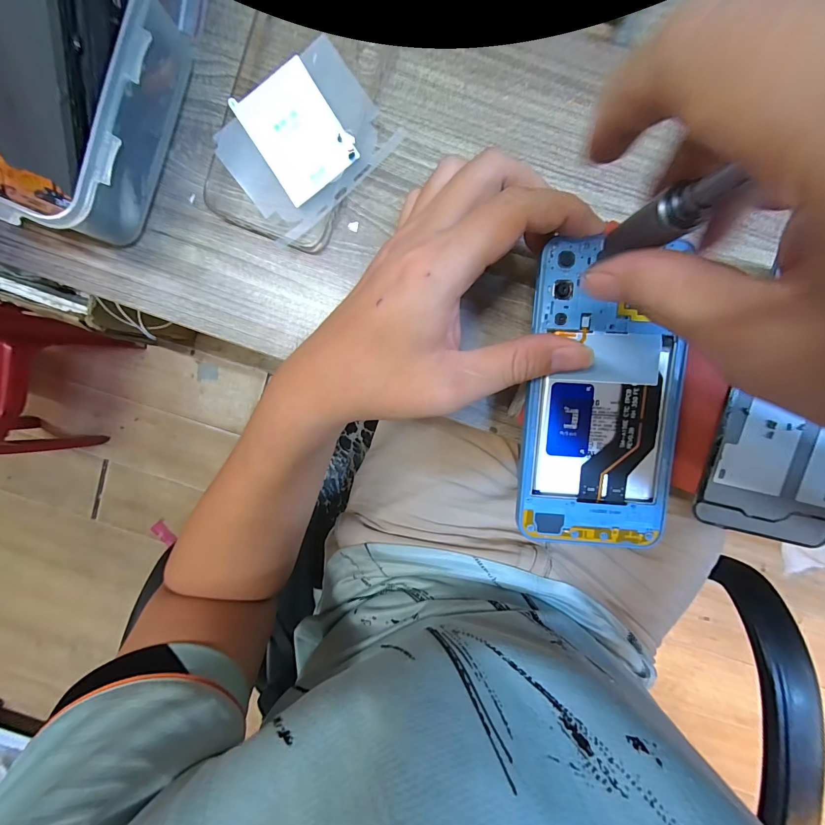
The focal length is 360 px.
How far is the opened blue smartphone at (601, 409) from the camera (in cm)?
18.9
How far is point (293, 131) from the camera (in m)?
0.21
